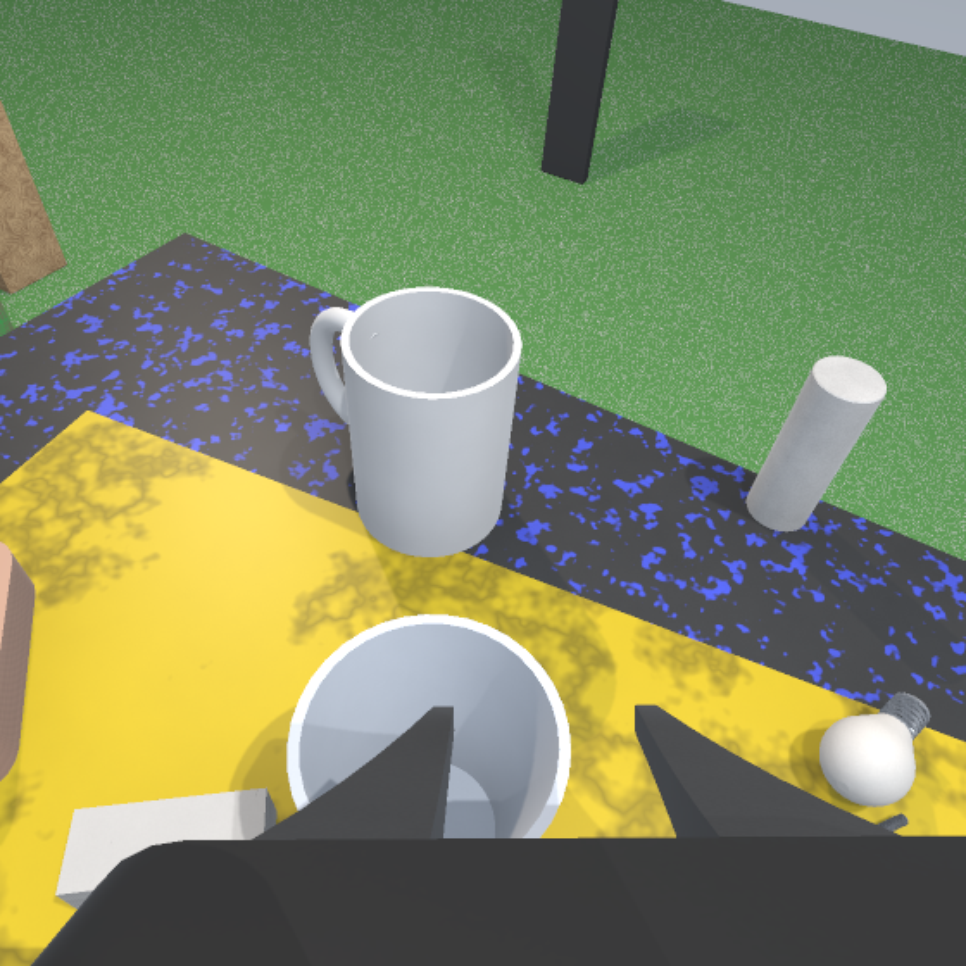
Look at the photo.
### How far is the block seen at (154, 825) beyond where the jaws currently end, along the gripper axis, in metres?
About 0.063 m.

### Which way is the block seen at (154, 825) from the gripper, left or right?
It's left for the block seen at (154, 825).

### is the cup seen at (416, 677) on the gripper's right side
no

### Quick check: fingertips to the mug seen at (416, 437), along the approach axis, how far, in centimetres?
Looks like 11.9 cm.

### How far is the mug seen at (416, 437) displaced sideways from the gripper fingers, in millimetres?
I'd say 38 mm left.

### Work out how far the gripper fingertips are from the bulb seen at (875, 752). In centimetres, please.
15.5 cm, roughly.

